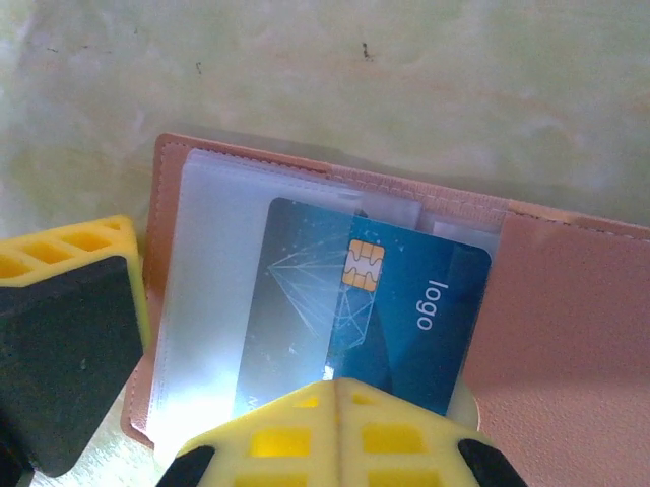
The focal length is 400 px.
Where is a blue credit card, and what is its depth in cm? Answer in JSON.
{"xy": [371, 301], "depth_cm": 9.7}
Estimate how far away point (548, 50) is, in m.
0.085
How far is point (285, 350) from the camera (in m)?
0.107
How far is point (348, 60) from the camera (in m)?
0.102
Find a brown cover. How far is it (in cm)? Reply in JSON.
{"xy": [556, 374], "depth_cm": 8.8}
